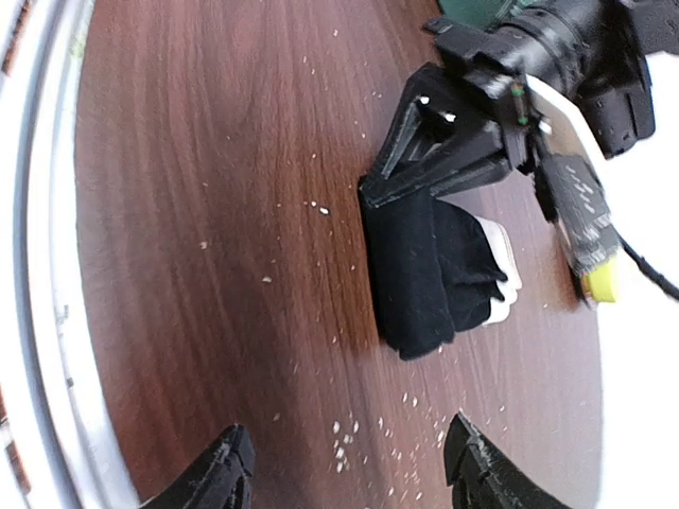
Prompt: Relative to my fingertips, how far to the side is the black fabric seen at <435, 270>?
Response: 4.6 centimetres right, roughly.

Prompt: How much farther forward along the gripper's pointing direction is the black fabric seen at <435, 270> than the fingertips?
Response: Still 10.6 centimetres.

